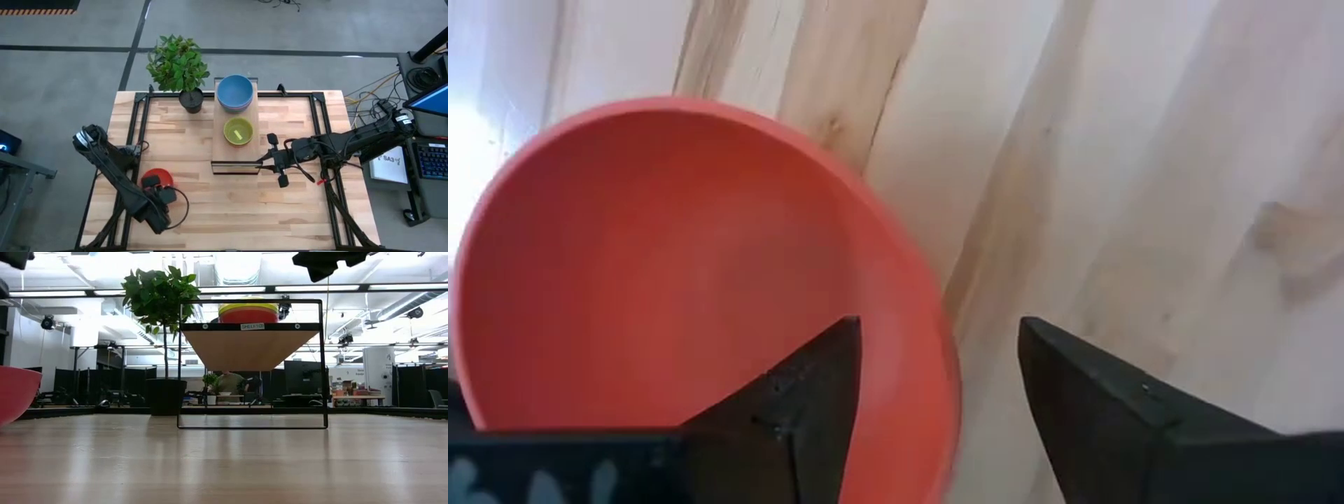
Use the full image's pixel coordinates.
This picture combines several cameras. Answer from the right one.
The side of the gripper that the small round red plastic bowl @ <686, 280> is on is the left.
